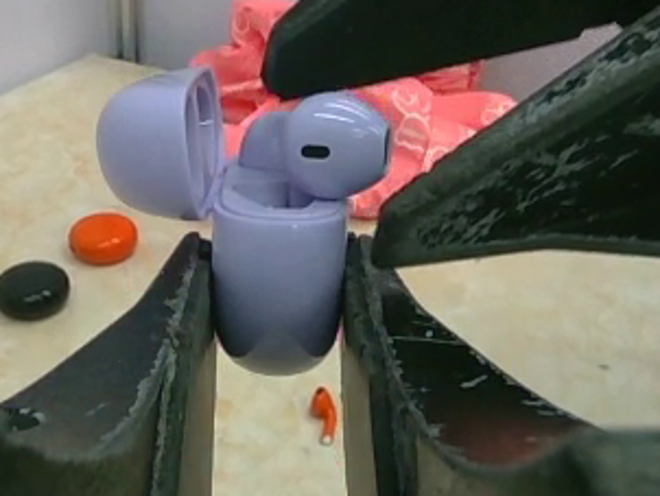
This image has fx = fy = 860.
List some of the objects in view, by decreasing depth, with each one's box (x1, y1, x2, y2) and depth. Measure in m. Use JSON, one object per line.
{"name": "orange round object", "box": [68, 212, 138, 267], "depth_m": 0.605}
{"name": "lavender wireless earbud", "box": [96, 68, 391, 376], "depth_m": 0.120}

